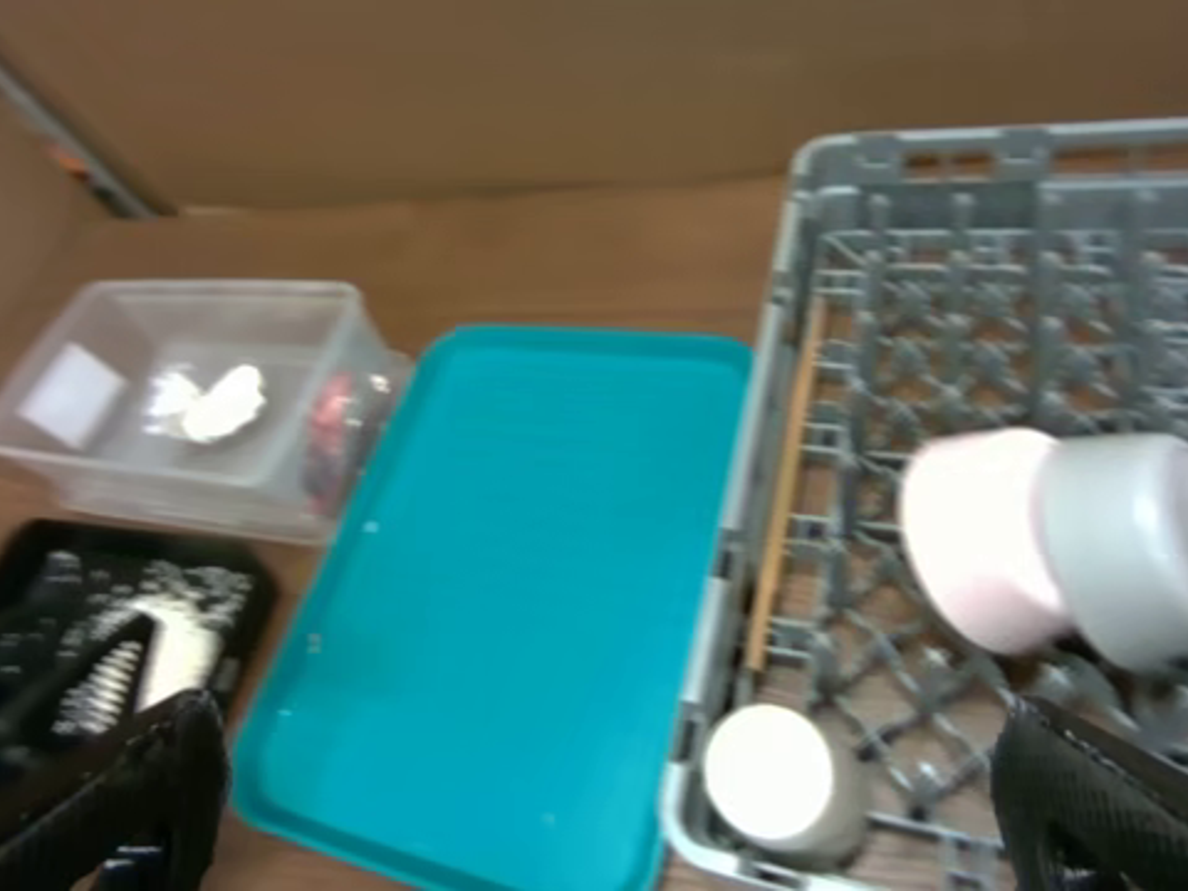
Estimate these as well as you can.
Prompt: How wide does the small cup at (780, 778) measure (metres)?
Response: 0.056 metres

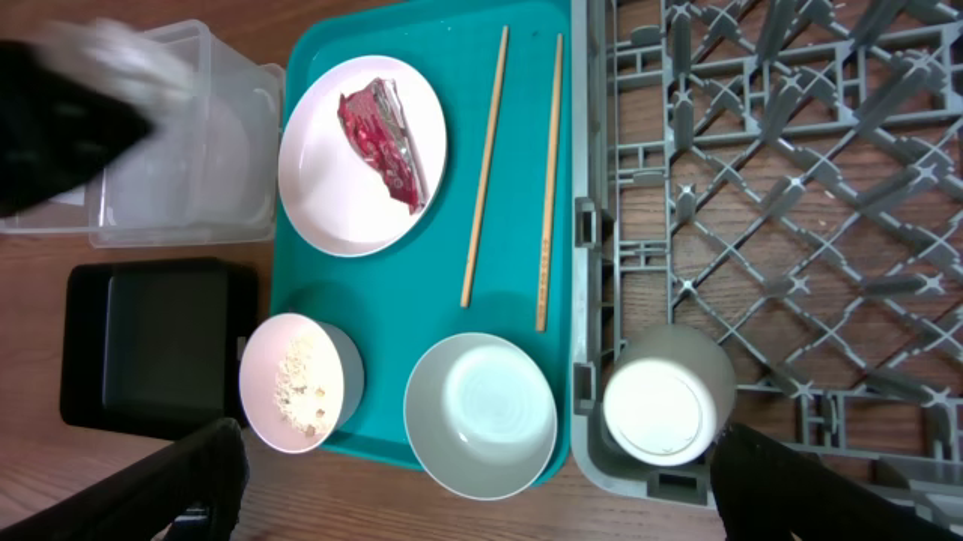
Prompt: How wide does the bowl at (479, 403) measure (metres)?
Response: 0.114 metres

